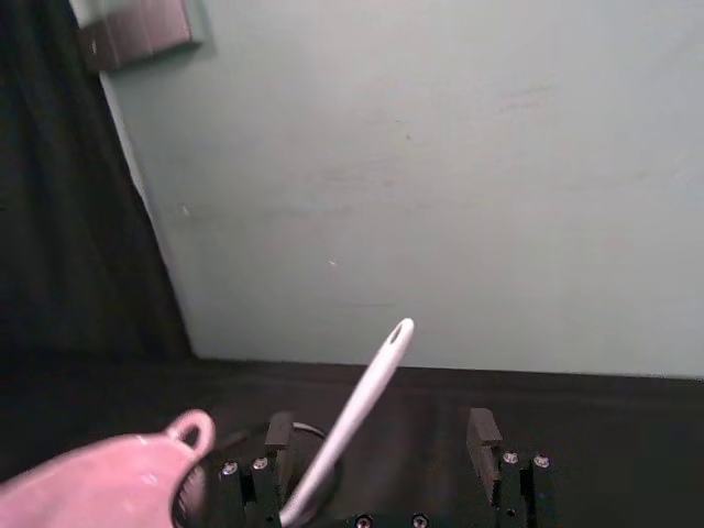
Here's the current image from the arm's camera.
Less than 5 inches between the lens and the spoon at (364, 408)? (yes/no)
No
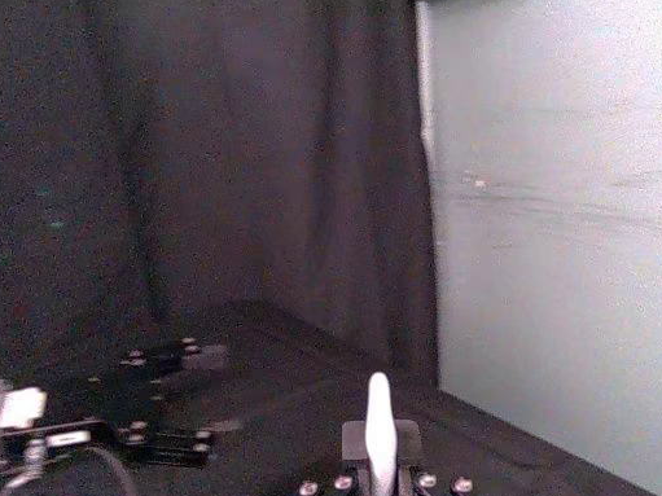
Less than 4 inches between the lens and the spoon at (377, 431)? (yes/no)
No
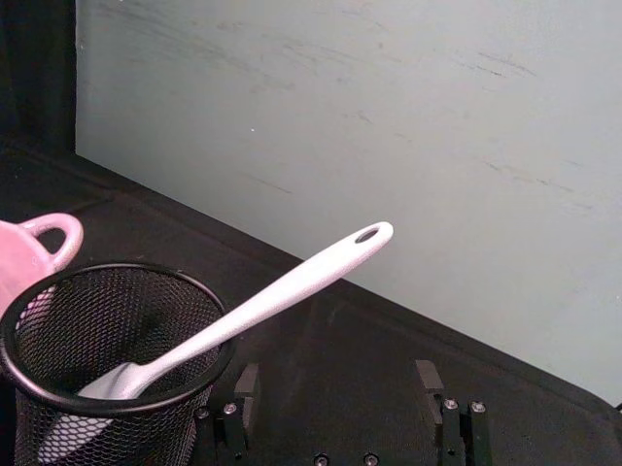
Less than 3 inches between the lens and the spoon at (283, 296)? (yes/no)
No
